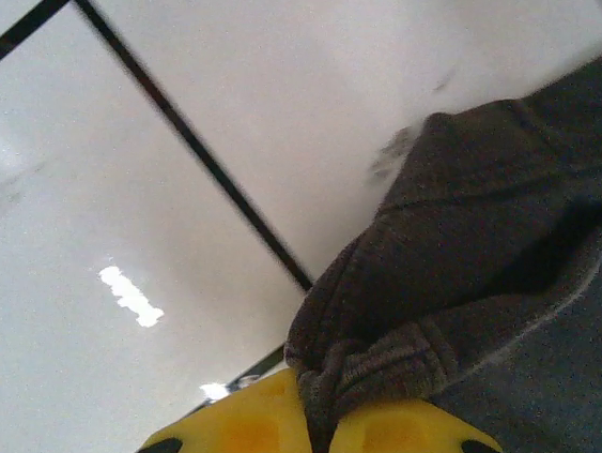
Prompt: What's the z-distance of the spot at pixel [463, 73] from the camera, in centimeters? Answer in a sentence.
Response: The z-distance from the camera to the spot at pixel [463, 73] is 10.2 centimeters.

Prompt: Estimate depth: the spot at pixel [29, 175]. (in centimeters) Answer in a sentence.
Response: The distance from the camera to the spot at pixel [29, 175] is 10.4 centimeters.

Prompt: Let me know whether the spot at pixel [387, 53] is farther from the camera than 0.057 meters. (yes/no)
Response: yes

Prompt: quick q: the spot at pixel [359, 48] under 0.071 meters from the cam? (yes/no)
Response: no

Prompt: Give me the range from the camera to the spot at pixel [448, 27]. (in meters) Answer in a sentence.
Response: The depth of the spot at pixel [448, 27] is 0.101 meters.

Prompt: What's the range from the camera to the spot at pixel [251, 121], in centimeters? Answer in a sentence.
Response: Measured from the camera, the spot at pixel [251, 121] is 10.3 centimeters away.

